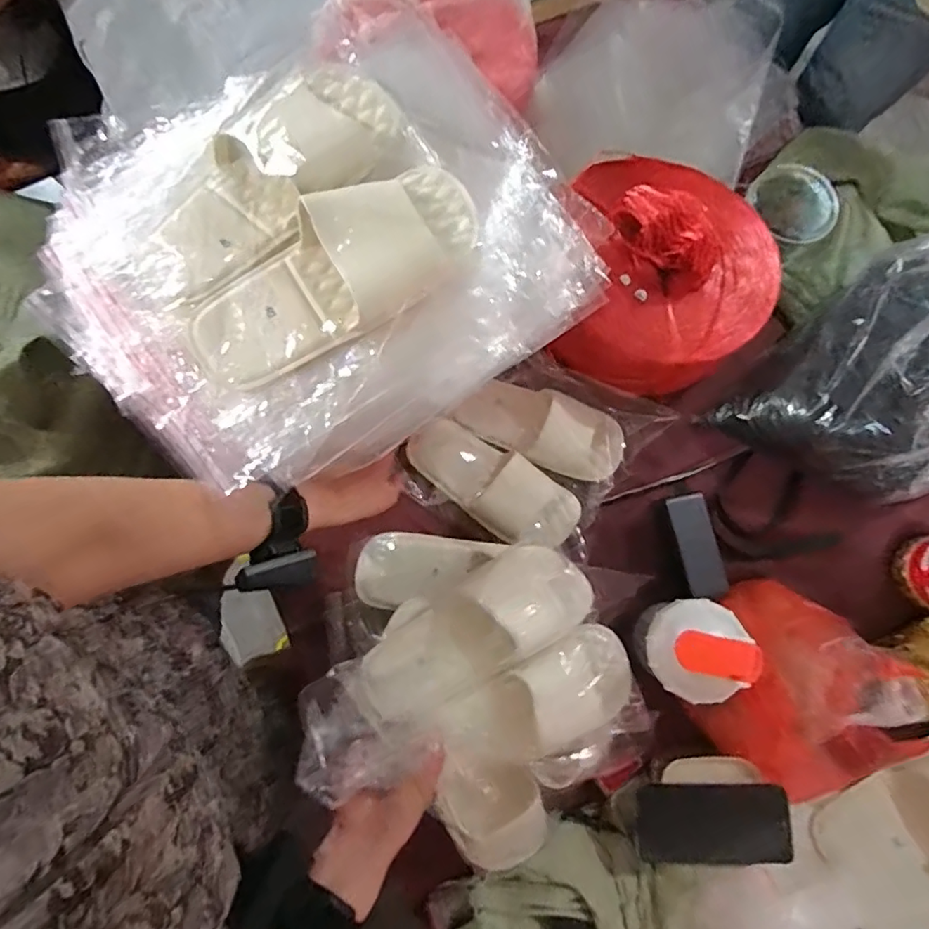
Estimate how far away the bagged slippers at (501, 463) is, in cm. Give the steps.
Edge pixels: (425, 426), (574, 532)
True size ≈ 23.9 cm
Apparent size = √((574 - 425)² + (532 - 426)²) = 183 px
Focal length ≈ 540 px
Distance from the camera = focal length · true size / apparent size = 540 · 23.9 / 183 = 70.5 cm
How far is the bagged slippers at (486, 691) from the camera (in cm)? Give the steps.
Edge pixels: (299, 785), (605, 627)
True size ≈ 33.2 cm
Apparent size = √((605 - 299)² + (785 - 627)²) = 344 px
Distance from the camera = focal length · true size / apparent size = 540 · 33.2 / 344 = 52.1 cm
